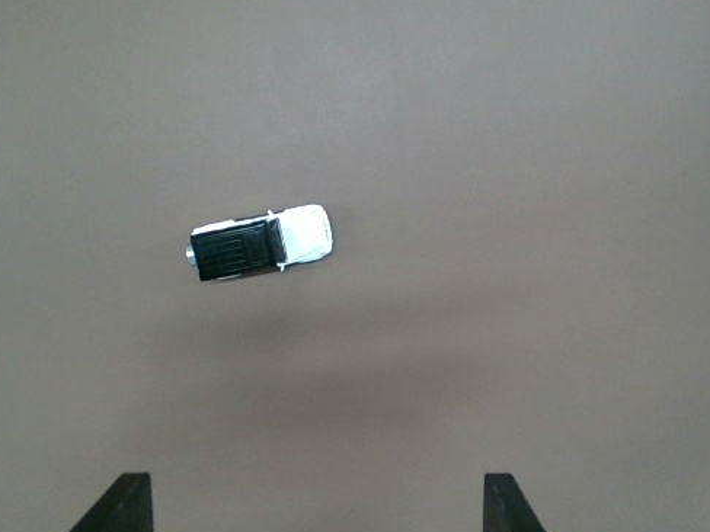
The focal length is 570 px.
What distance separates the jeep at column 261, row 244 from the camera?
approximately 50.2 cm
what depth is the spot at pixel column 197, row 83 at
approximately 52.1 cm
Is the spot at pixel column 693, row 108 less than 100 cm away from where the picture was taken?
yes
